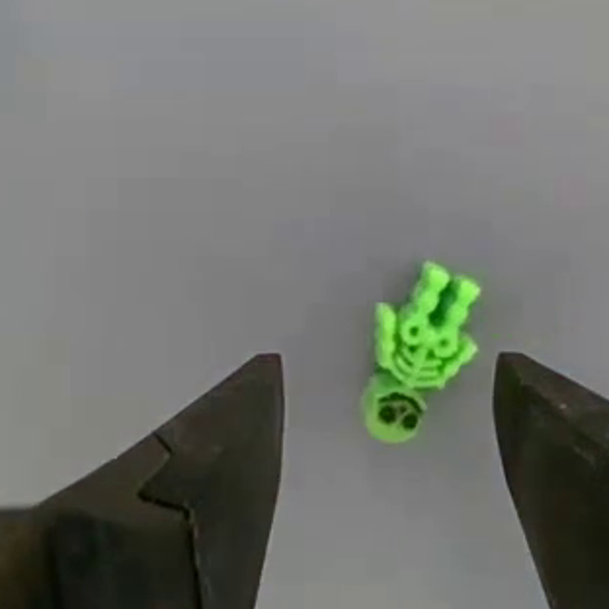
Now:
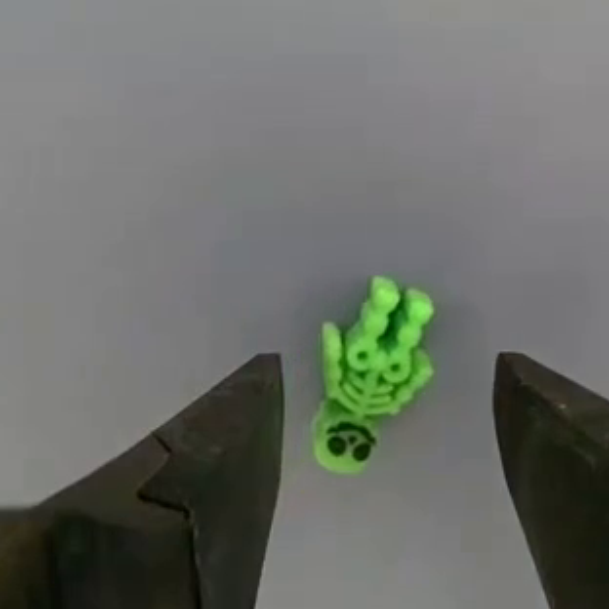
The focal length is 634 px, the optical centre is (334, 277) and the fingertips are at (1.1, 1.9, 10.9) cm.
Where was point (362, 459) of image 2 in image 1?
[410, 429]
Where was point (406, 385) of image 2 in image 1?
[453, 360]
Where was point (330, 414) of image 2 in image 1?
[383, 385]
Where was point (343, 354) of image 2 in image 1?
[397, 328]
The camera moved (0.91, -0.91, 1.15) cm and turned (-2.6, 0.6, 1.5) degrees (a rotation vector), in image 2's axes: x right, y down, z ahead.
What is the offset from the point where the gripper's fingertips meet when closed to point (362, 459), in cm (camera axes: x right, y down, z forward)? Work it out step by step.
Match in image 1: (410, 429)
Lens distortion: small
Corrected for the turn = (410, 429) rotated by (2.6, -0.6, -1.5) degrees = (406, 397)
Disparity in y = 397 − 459 = -62 px
Pixels from centre = 397 − 277 = 120 px
Depth = (focal length × move down − pixels from centre × move ahead) ÷ disparity = (634 × (-0.91) − 120 × 1.15) ÷ (-62) = (-576.94 − 138) ÷ (-62) = -714.94 ÷ (-62) = 11.5 cm
Right of the camera = (x − centre x) × depth ÷ focal length = (362 − 334) × 11.5 ÷ 634 = 0.5 cm
Down from the camera = (y − centre y) × depth ÷ focal length = (459 − 277) × 11.5 ÷ 634 = 3.3 cm
Offset = (right, down, depth) − fingertips = (0.5, 3.3, 11.5) − (1.1, 1.9, 10.9) = (-0.6, 1.4, 0.6) cm
Would closing now pinch that exact spot? maybe
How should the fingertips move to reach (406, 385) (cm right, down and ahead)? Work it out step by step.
Match in image 1: (453, 360)
Lens distortion: small
Corrected for the turn = (453, 360) rotated by (2.6, -0.6, -1.5) degrees = (447, 328)
Disparity in y = 328 − 385 = -57 px
Pixels from centre = 328 − 277 = 51 px
Depth = (focal length × move down − pixels from centre × move ahead) ÷ disparity = (634 × (-0.91) − 51 × 1.15) ÷ (-57) = (-576.94 − 58.65) ÷ (-57) = -635.59 ÷ (-57) = 11.2 cm
Right of the camera = (x − centre x) × depth ÷ focal length = (406 − 334) × 11.2 ÷ 634 = 1.3 cm
Down from the camera = (y − centre y) × depth ÷ focal length = (385 − 277) × 11.2 ÷ 634 = 1.9 cm
Offset = (right, down, depth) − fingertips = (1.3, 1.9, 11.2) − (1.1, 1.9, 10.9) = (0.2, 0.0, 0.3) cm
Would closing now pinch that exact spot? yes
